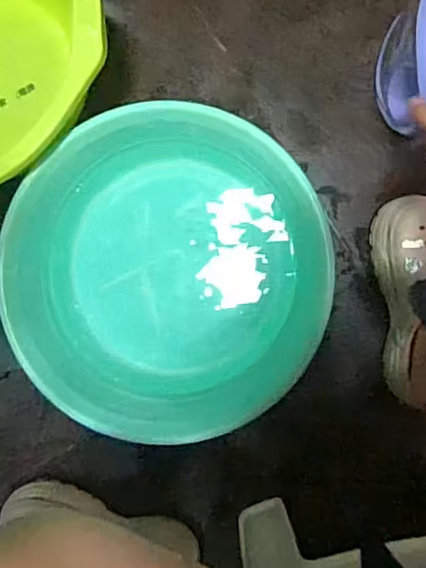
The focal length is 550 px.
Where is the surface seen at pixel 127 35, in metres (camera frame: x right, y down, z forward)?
(-0.124, -0.363, 0.748)

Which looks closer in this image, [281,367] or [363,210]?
[281,367]

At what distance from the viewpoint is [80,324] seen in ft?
2.314

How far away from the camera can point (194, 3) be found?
2.433 ft

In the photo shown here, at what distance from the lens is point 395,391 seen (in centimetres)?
71.5

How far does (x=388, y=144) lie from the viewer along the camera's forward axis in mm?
716

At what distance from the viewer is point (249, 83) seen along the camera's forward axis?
2.429 ft

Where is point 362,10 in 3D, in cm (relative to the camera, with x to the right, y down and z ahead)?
(21.0, -38.3, 71.7)

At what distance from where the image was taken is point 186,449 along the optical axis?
827 mm

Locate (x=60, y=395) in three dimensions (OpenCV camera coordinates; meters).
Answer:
(-0.175, 0.122, 0.647)

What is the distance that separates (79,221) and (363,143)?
1.294 feet

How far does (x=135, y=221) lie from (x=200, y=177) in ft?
0.348

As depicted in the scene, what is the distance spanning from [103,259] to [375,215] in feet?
1.190

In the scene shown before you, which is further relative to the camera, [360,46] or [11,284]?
[360,46]

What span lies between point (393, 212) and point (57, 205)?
0.421 m

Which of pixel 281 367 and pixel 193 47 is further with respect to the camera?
pixel 193 47

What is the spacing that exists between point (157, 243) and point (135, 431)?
0.240m

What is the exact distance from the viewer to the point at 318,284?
0.625 metres

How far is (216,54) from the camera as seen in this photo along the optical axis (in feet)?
2.447

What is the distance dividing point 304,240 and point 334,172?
0.519 ft

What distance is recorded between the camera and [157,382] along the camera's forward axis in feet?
2.338
